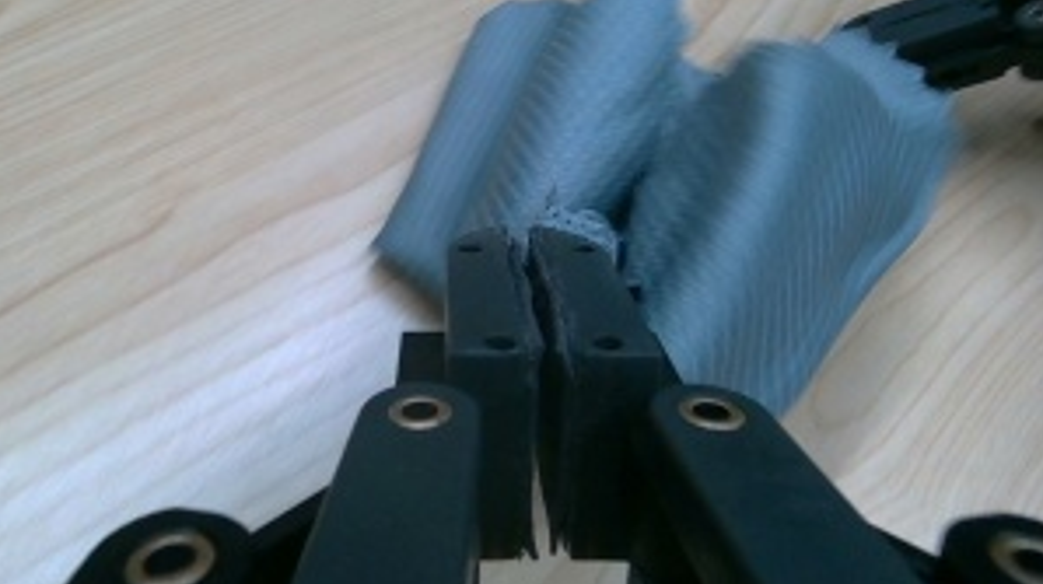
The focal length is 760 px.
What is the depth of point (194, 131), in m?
0.193
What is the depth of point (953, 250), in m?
0.197
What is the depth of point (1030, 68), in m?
0.191
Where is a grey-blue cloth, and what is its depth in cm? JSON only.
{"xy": [757, 169], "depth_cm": 15.6}
